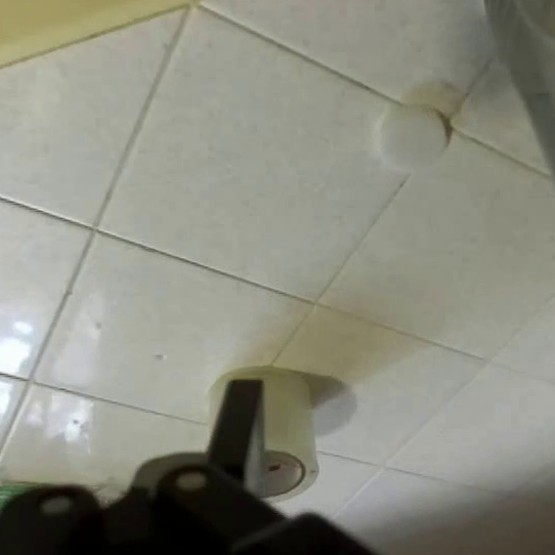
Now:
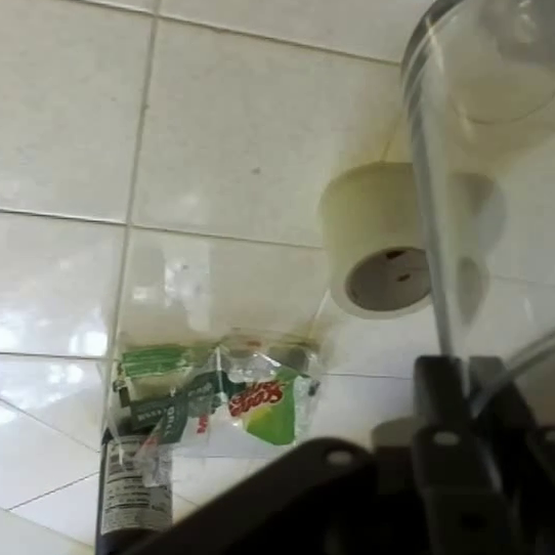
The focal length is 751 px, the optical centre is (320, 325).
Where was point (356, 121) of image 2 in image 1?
[254, 332]
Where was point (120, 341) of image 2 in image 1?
out of view
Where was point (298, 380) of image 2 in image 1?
hidden
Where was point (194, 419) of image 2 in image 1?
hidden
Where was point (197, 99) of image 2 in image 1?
[116, 295]
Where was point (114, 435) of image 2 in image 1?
out of view
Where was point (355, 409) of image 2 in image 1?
out of view
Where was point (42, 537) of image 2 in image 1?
out of view
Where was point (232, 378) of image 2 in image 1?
hidden
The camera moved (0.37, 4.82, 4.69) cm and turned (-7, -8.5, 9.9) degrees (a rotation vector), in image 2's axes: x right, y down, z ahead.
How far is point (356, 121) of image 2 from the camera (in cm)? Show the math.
Same point in image 1: (254, 332)
Lens distortion: small
Corrected for the turn = (254, 332) rotated by (7, 8.5, -9.9) degrees = (359, 242)
Disparity in y = 242 - 121 = 121 px
Pixels from centre = 242 - 325 = -83 px
Depth = (focal length * move down - pixels from centre * move ahead) / disparity = (751 * 4.82 - (-83) * 4.69) / 121 = (3619.82 - (-389.27)) / 121 = 4009.09 / 121 = 33.1 cm
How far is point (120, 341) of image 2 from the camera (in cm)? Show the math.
Same point in image 1: out of view, so can't triangulate
Depth ~ 42.5 cm
